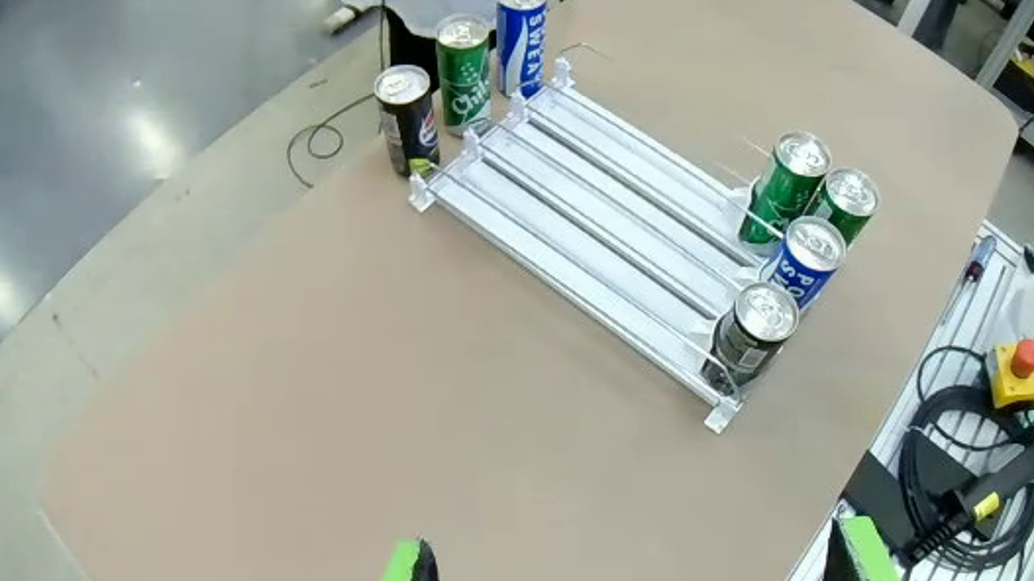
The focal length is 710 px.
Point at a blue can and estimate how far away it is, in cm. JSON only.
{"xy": [811, 248], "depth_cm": 54.1}
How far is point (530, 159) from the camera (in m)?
0.72
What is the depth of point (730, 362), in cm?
57.3
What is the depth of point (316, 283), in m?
0.65
